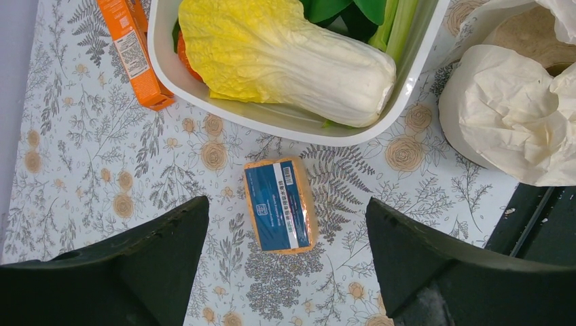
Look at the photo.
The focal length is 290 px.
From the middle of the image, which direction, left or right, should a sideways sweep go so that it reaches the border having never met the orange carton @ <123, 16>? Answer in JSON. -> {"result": "right"}
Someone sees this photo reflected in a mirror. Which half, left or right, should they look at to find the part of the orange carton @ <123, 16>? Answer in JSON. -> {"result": "right"}
